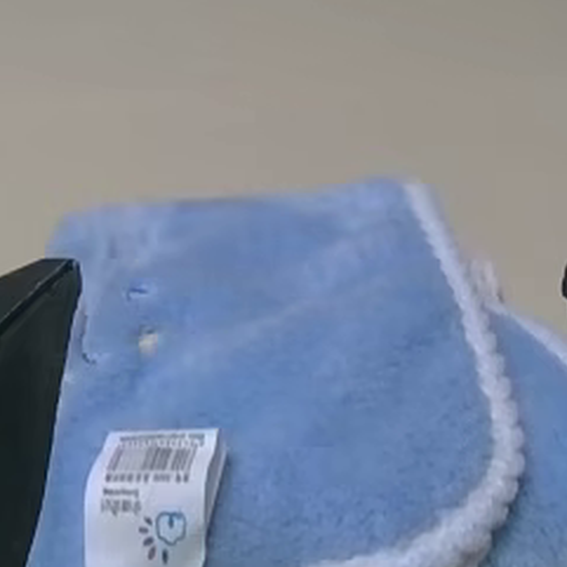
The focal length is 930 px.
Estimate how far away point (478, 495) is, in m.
0.19
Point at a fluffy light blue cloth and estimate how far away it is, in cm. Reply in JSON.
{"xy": [412, 469], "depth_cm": 19.2}
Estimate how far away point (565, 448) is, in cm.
20.4
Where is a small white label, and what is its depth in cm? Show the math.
Location: (151, 485)
Edges: (85, 518), (208, 518)
Apparent size = 208 - 85 = 123 px
Real size: about 2.4 cm
Distance from the camera = focal length * real size / apparent size = 930 * 2.4 / 123 = 18.1 cm
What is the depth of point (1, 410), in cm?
9.5
